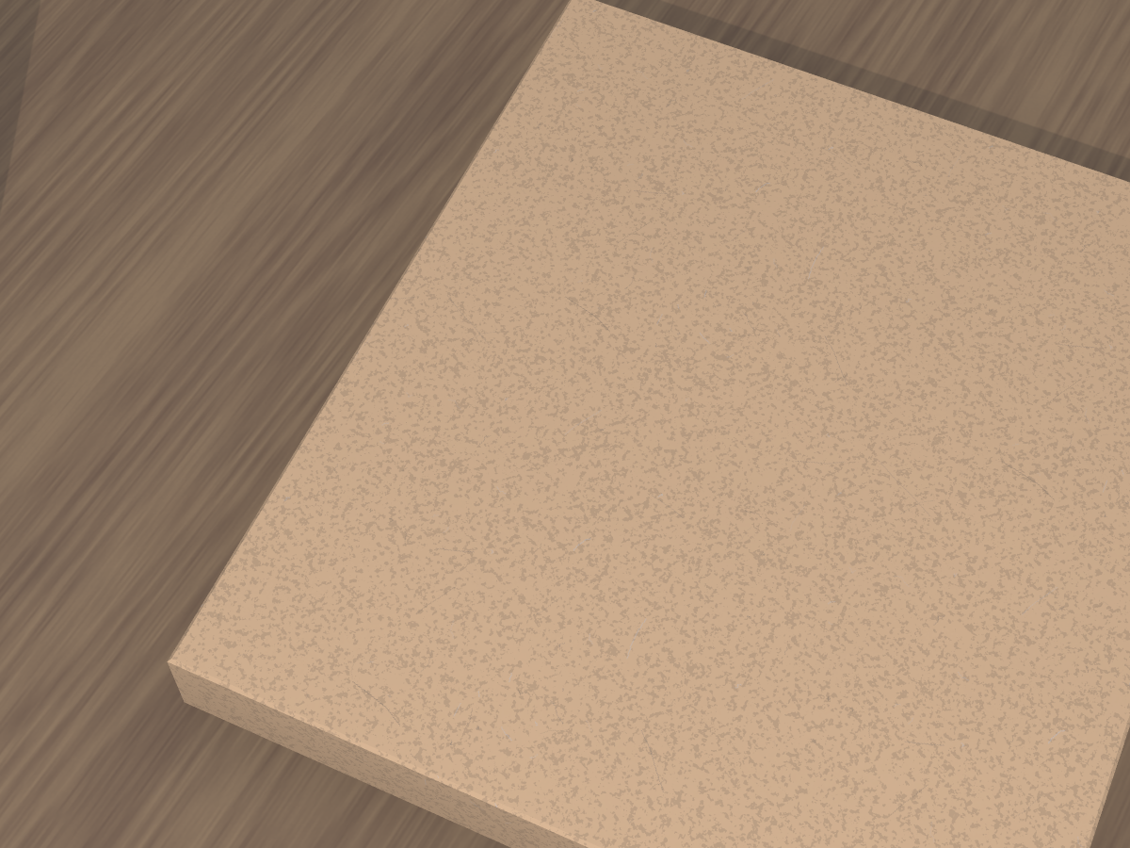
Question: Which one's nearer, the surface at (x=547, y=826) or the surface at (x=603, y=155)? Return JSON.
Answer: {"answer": "surface at (x=547, y=826)"}

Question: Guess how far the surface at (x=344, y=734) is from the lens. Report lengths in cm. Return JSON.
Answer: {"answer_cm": 40.2}

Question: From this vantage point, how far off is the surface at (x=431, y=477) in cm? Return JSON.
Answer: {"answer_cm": 43.3}

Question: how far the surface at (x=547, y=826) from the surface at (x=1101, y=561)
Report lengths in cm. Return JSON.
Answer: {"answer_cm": 13.3}

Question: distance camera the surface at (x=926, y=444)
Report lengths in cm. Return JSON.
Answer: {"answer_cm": 43.7}

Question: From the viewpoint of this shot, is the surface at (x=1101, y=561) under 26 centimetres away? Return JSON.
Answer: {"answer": false}

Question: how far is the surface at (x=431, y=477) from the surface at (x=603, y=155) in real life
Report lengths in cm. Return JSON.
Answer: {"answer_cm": 9.8}

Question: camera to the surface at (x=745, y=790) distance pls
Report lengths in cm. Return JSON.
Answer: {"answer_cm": 39.6}

